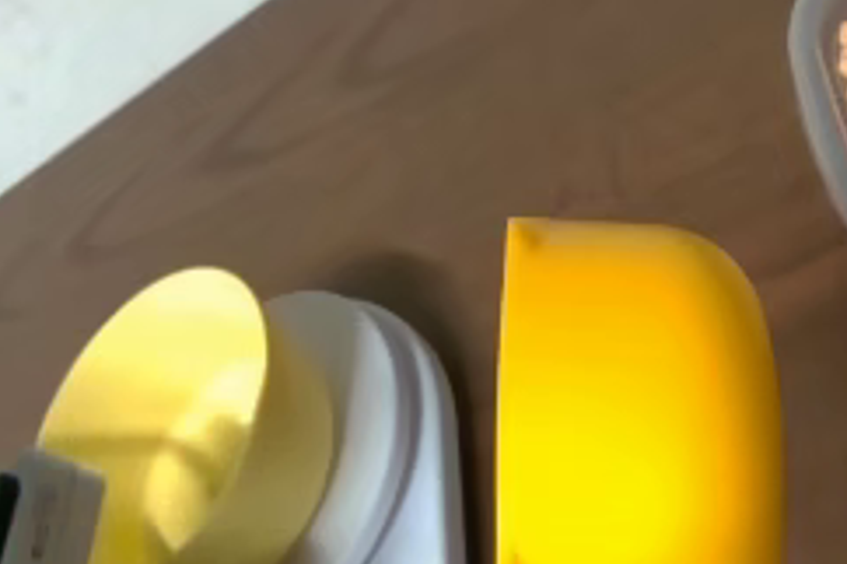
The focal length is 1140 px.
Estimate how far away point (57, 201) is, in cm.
68.7
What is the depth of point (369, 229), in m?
0.489
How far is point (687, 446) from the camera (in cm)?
11.1
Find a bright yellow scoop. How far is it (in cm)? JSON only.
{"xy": [638, 467], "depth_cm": 11.0}
